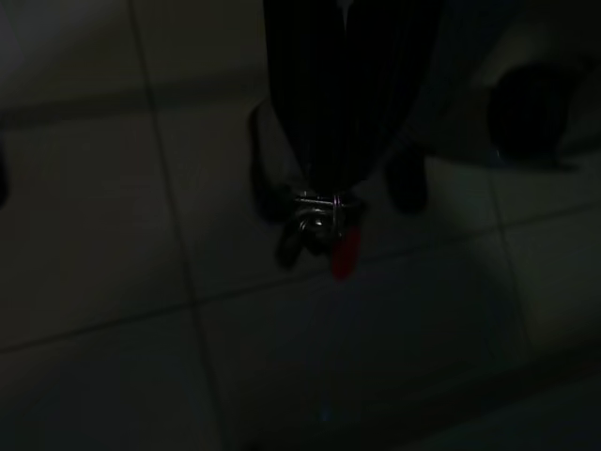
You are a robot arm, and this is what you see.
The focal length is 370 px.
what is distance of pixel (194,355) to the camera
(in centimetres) Looks like 56.7 centimeters.
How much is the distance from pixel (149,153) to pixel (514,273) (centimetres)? Best guess: 69.9 centimeters.
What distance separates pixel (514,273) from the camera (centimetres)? That's 73.0 centimeters.
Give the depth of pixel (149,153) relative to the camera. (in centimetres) Approximately 56.6 centimeters.
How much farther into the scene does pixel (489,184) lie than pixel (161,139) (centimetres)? Something like 12.1 centimeters.
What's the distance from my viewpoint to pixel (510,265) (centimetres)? Estimated at 72.4 centimeters.
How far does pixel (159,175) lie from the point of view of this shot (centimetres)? Close to 56.8 centimeters.
